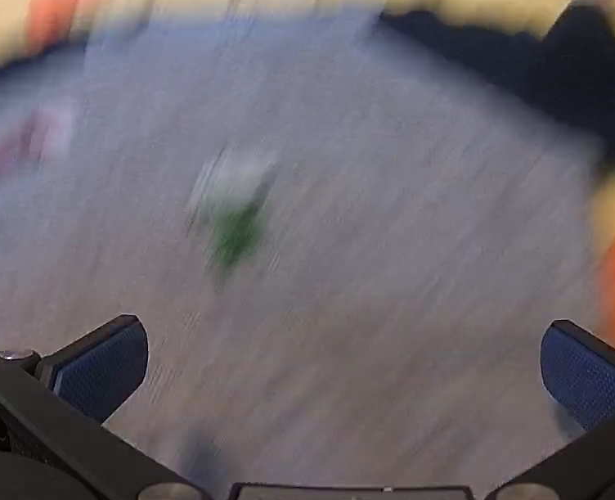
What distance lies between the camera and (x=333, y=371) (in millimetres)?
175

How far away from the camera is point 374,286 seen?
198mm

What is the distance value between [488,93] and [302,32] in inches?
5.21

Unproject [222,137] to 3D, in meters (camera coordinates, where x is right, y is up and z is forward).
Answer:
(-0.039, 0.051, 0.274)

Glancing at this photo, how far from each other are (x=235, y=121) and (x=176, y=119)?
0.032 m

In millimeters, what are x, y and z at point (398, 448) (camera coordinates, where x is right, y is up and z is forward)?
(23, -53, 154)

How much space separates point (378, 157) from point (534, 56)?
10.9 cm

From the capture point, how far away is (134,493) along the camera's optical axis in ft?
0.203

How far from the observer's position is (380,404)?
16.5 centimetres

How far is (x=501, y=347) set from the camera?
0.172 metres

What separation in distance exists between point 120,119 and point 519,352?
0.746 feet

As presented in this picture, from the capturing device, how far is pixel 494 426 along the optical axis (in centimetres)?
15.3

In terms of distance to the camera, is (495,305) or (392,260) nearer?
(495,305)

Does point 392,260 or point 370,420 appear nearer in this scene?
point 370,420

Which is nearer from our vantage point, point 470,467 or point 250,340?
point 470,467

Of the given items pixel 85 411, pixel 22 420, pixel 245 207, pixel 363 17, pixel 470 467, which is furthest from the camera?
pixel 363 17

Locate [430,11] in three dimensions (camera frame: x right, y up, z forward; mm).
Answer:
(75, 146, 349)

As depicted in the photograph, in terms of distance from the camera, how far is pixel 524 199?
213 mm

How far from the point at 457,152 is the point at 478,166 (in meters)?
0.013

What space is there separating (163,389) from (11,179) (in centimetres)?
15.9

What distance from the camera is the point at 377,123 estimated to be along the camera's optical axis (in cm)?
26.6

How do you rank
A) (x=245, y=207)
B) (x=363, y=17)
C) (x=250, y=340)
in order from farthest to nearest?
(x=363, y=17) → (x=245, y=207) → (x=250, y=340)

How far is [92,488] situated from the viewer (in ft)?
0.208
